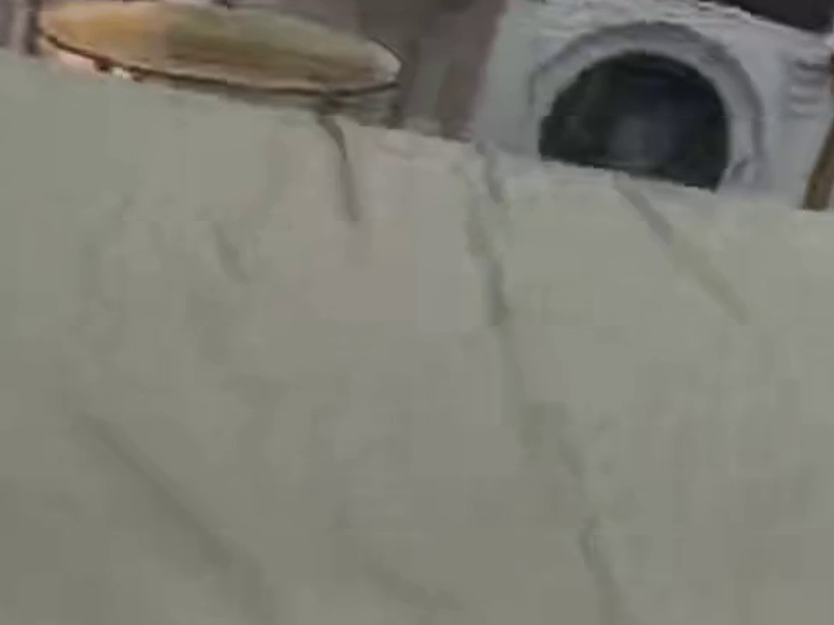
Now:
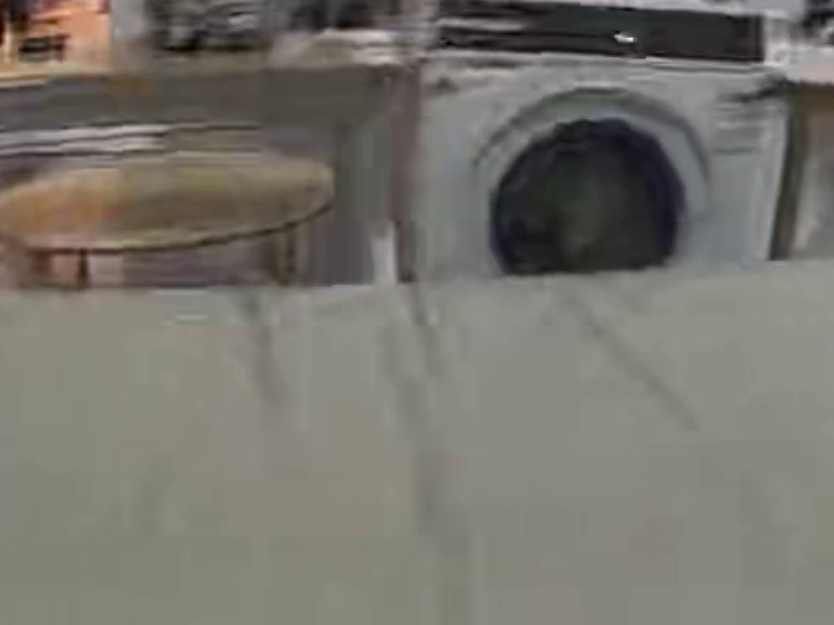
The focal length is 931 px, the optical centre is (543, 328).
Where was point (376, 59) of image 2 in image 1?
out of view
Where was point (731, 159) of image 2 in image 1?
[784, 123]
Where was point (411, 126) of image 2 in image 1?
[489, 20]
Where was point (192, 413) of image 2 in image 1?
[278, 201]
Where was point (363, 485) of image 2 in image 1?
[439, 288]
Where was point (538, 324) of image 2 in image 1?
[603, 209]
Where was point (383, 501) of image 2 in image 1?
[457, 304]
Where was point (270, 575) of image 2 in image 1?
[351, 337]
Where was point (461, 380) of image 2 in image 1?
[530, 230]
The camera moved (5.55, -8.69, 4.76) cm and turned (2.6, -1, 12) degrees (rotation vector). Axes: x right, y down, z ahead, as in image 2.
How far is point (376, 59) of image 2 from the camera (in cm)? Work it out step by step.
In image 1: out of view, so can't triangulate
Depth: about 148.0 cm
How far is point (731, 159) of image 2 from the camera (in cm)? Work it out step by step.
In image 1: (784, 123)
Lens distortion: too large to triangulate
Depth: about 157.8 cm
